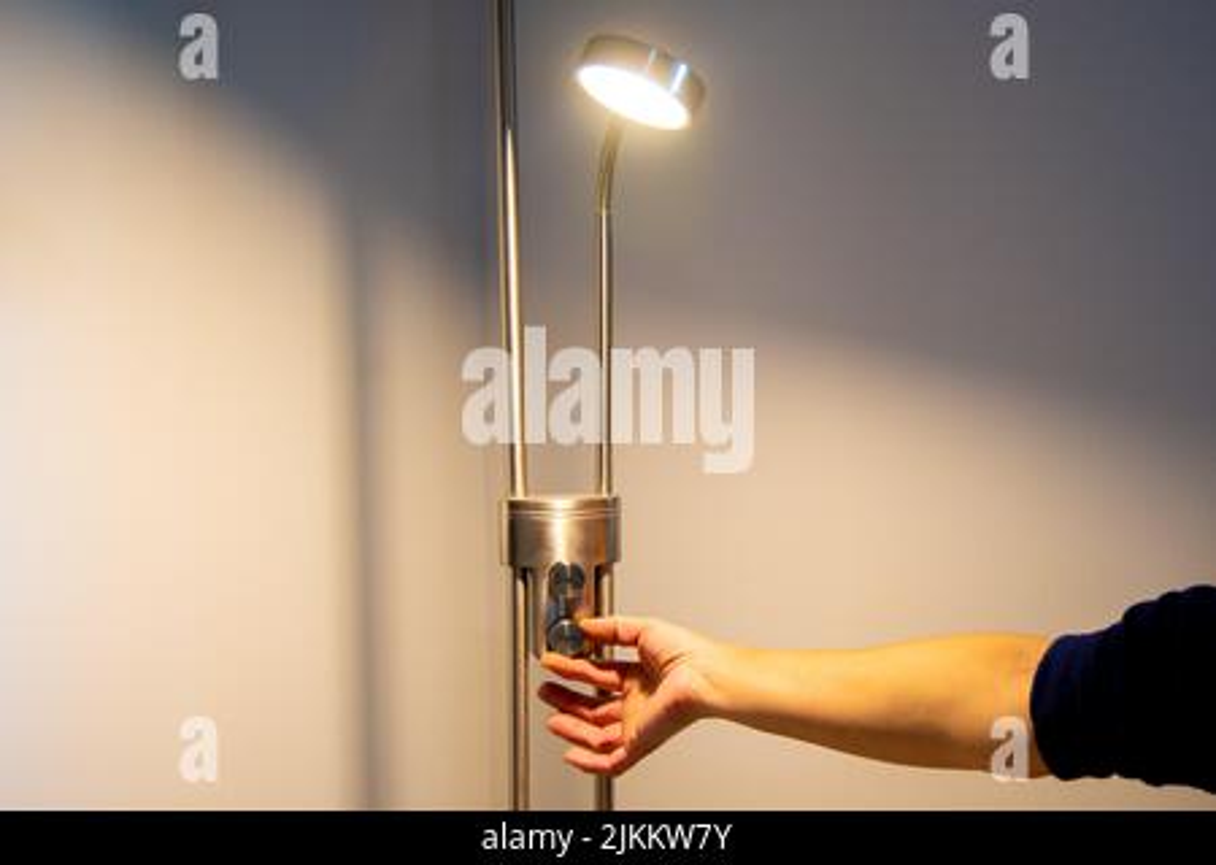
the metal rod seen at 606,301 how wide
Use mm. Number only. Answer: 12
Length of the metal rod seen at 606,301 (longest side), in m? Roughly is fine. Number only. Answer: 0.33
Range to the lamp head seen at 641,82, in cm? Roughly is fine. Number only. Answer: 94
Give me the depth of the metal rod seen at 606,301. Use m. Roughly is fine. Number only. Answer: 1.08
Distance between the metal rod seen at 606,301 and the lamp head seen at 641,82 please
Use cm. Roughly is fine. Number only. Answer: 21
